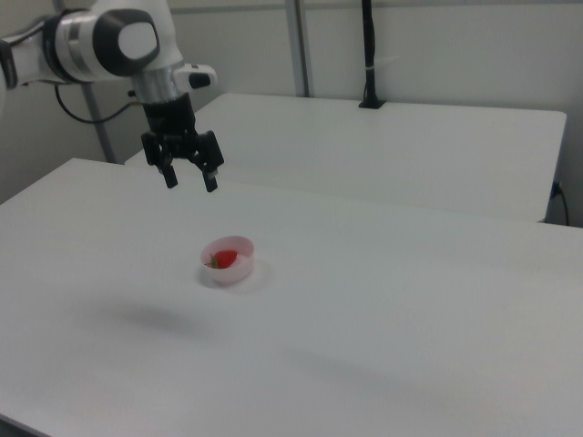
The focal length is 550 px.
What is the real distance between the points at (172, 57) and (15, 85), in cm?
22.5
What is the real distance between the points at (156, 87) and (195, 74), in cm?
6.4
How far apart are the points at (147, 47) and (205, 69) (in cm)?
11.5
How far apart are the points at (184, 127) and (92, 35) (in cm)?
20.7
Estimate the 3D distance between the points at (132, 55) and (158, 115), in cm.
13.0
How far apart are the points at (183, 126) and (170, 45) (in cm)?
12.4
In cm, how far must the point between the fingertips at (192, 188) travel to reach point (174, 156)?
6.7
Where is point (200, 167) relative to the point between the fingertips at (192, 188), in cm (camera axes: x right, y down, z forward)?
2.3, -3.2, -5.5
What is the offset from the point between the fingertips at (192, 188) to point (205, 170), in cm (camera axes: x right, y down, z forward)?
3.1, -2.6, -5.6
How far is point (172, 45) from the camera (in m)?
0.847
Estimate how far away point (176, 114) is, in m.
0.876
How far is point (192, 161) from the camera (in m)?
0.914
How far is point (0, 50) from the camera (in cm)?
71.6
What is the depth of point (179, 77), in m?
0.853
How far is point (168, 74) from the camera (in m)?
0.843
